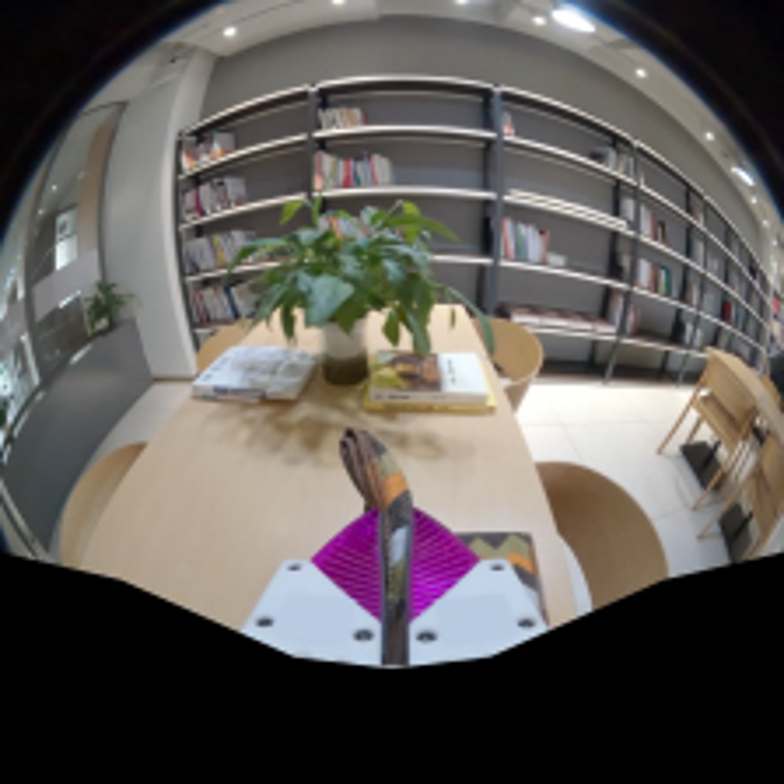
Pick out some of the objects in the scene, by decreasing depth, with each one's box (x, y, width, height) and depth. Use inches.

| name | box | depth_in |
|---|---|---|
| wooden chair | [486, 318, 56, 92] | 36.1 |
| wooden chair | [196, 322, 52, 52] | 36.0 |
| white book | [192, 346, 126, 56] | 23.3 |
| white book | [368, 350, 122, 56] | 22.1 |
| green potted plant | [228, 196, 266, 189] | 14.1 |
| wooden chair | [536, 462, 132, 147] | 13.2 |

